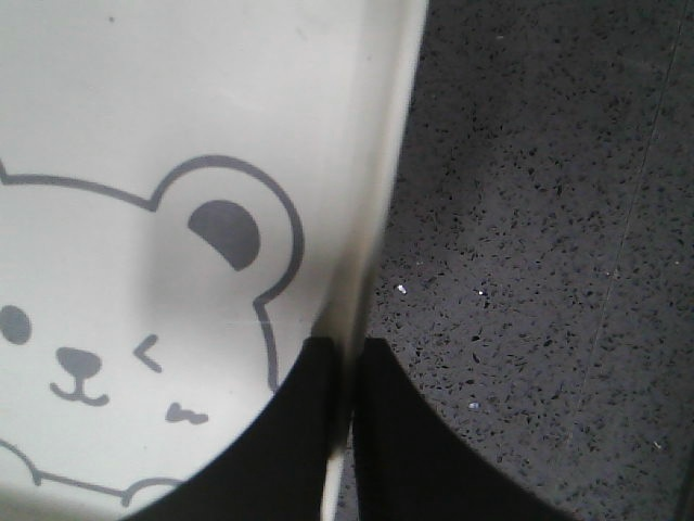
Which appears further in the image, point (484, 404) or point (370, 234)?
point (484, 404)

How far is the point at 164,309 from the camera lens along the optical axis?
13.5cm

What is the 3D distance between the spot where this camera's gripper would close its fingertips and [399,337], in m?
0.138

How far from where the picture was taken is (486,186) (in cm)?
25.3

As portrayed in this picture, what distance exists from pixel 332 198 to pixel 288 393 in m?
0.050

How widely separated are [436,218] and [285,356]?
0.139m

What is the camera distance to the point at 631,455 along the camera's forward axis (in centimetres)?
24.8

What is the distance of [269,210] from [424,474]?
74 millimetres

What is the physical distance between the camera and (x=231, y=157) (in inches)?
4.89

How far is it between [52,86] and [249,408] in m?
0.091

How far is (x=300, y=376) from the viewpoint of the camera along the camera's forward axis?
0.317 ft

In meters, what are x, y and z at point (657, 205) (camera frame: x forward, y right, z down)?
(0.246, 0.141, -0.016)

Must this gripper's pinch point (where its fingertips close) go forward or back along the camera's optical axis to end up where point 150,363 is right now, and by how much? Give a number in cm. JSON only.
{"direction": "forward", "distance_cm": 1.8}

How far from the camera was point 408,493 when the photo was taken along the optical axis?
63mm

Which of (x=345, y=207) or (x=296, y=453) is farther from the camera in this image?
(x=345, y=207)

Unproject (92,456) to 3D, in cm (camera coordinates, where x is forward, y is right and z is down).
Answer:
(14.9, -7.0, 5.9)

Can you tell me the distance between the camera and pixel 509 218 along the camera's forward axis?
0.826 ft

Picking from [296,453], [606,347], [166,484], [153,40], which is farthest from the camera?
[606,347]

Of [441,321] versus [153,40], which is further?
[441,321]

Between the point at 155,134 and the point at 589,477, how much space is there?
0.240 metres

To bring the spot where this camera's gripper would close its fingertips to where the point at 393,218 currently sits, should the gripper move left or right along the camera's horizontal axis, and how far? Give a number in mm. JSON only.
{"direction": "right", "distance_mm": 22}

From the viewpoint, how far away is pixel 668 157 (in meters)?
0.246

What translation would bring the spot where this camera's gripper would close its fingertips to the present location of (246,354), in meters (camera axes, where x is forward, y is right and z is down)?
(0.014, -0.025, -0.002)

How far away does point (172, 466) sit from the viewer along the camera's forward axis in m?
0.145

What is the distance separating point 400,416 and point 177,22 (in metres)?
0.095

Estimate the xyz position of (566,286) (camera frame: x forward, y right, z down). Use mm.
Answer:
(249, 101, 21)

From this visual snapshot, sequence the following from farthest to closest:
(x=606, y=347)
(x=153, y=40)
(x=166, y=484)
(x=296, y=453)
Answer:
1. (x=606, y=347)
2. (x=166, y=484)
3. (x=153, y=40)
4. (x=296, y=453)
